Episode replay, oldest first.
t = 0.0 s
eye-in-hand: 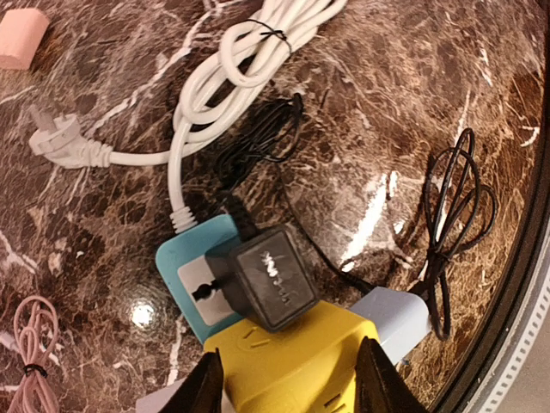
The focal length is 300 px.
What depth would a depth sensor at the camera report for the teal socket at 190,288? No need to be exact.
14 centimetres
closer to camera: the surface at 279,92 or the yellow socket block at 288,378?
The yellow socket block at 288,378
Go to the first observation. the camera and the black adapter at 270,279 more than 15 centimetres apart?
No
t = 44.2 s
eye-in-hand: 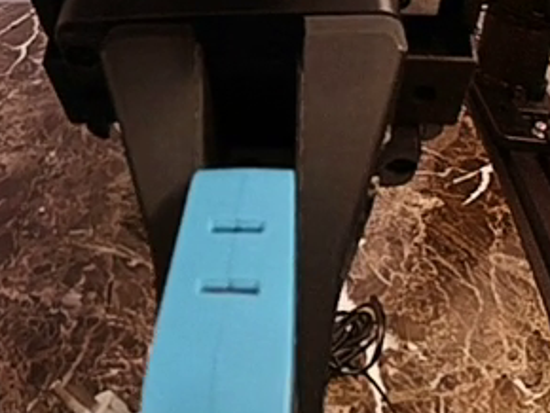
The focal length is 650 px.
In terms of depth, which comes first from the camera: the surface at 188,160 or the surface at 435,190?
The surface at 188,160
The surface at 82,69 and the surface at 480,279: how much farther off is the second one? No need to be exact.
20 centimetres
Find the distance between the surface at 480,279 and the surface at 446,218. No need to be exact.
5 centimetres
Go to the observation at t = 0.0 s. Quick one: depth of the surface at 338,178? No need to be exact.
19 centimetres
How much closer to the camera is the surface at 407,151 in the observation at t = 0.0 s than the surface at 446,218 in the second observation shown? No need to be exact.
19 centimetres
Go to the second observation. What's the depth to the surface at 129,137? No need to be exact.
12 centimetres
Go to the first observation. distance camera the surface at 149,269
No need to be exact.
17 centimetres
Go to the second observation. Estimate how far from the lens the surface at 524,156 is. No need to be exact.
45 centimetres
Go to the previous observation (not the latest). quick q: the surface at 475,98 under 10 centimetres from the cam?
No
